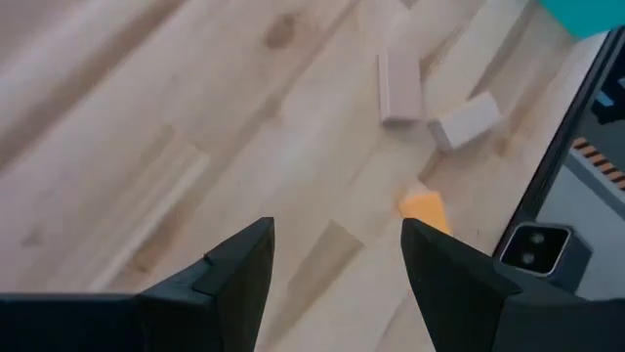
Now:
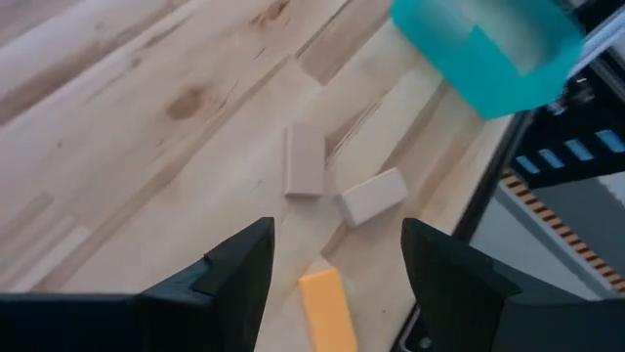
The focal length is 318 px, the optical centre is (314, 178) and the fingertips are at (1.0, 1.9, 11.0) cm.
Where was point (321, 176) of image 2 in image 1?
[418, 100]
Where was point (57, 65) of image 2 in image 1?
out of view
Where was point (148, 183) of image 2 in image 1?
[256, 113]
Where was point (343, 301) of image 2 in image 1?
[445, 222]
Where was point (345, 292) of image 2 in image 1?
[445, 215]
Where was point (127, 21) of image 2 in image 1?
out of view
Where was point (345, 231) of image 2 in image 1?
[440, 156]
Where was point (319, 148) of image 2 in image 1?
[414, 71]
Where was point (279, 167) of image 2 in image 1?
[374, 94]
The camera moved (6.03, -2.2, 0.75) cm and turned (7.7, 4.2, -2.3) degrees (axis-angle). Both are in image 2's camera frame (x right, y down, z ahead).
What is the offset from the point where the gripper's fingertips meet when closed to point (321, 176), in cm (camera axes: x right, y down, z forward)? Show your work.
Same point in image 1: (418, 100)
Lens distortion: small
Without the rotation = (418, 100) rotated by (-7.7, -4.2, 2.3) degrees = (393, 149)
Shift in x = 393 - 321 = 72 px
Pixels from centre = 393 - 314 = 79 px
Depth = (focal length * move right - pixels from centre * move ahead) / shift = (318 * 6.03 - 79 * 0.75) / 72 = (1917.54 - 59.25) / 72 = 1858.29 / 72 = 25.8 cm
Right of the camera = (x - centre x) * depth / focal length = (321 - 314) * 25.8 / 318 = 0.6 cm
Down from the camera = (y - centre y) * depth / focal length = (176 - 178) * 25.8 / 318 = -0.2 cm
Offset = (right, down, depth) - fingertips = (0.6, -0.2, 25.8) - (1.0, 1.9, 11.0) = (-0.4, -2.1, 14.8) cm
Is that point where the fingertips would close? no
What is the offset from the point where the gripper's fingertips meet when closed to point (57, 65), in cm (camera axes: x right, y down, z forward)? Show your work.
Same point in image 1: out of view, so can't triangulate
Estimated depth ≈ 22.2 cm
Right of the camera ≈ -18.3 cm
Down from the camera ≈ -8.1 cm
Offset = (right, down, depth) - fingertips = (-18.3, -8.1, 22.2) - (1.0, 1.9, 11.0) = (-19.3, -10.0, 11.2) cm
Is that point where the fingertips would close? no
